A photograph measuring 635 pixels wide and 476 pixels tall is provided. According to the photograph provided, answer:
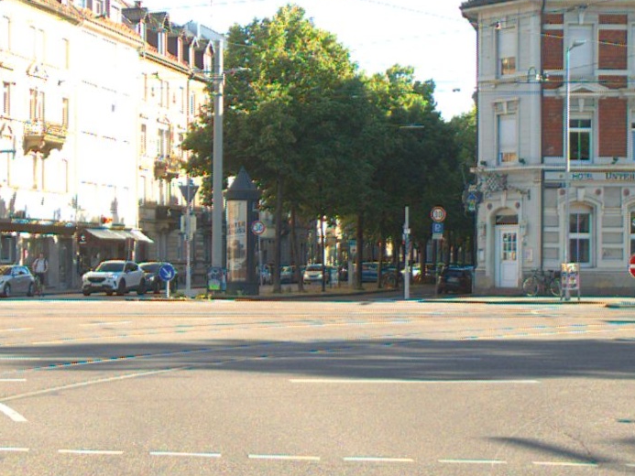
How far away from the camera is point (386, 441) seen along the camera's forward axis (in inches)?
457

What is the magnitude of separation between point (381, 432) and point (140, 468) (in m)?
2.90

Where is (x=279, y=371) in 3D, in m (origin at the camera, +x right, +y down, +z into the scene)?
(-0.47, 1.53, 17.79)

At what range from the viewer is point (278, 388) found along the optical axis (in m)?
15.7

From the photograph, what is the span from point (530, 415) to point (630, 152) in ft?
153

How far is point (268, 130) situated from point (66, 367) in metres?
48.7

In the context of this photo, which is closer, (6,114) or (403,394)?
(403,394)

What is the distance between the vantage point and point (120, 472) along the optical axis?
9614 mm

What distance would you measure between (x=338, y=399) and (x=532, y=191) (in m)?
44.6

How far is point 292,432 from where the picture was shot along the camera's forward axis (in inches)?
477

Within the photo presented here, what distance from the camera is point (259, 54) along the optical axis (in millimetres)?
68657

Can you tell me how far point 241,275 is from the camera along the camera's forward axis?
213 ft

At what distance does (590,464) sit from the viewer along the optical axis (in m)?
10.9

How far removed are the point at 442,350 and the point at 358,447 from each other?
10.5 meters

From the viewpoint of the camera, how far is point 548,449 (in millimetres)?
11522

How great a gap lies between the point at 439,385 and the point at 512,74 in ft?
146

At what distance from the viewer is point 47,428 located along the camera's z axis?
11.9 m

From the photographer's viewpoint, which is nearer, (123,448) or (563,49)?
(123,448)

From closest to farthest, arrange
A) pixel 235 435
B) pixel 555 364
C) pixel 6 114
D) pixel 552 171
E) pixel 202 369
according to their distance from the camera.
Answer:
pixel 235 435, pixel 202 369, pixel 555 364, pixel 552 171, pixel 6 114

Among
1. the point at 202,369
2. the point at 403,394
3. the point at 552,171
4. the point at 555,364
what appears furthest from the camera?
the point at 552,171

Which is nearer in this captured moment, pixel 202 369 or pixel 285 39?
pixel 202 369

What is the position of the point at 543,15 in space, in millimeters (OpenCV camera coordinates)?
(8819, -8300, 58561)

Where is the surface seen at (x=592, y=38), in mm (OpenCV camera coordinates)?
(10763, -7440, 58823)
